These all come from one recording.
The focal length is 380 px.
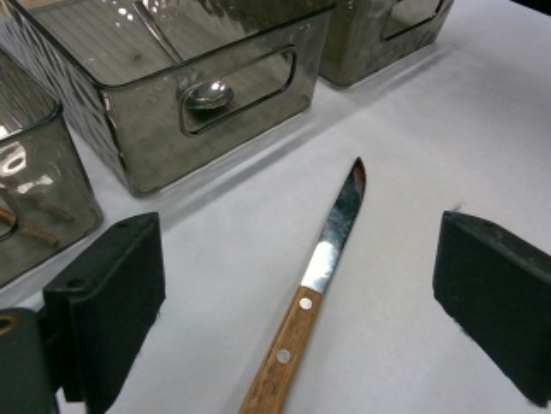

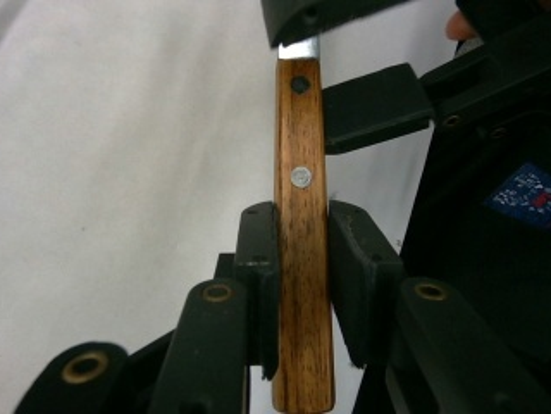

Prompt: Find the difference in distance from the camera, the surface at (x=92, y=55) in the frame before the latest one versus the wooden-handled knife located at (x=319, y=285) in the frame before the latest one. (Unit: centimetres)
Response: 10.9

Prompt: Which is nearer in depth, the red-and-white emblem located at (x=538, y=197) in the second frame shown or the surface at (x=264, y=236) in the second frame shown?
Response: surface at (x=264, y=236) in the second frame shown

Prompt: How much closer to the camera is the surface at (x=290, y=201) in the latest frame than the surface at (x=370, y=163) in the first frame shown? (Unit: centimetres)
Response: 16.6

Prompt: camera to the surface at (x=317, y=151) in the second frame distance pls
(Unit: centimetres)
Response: 9.1

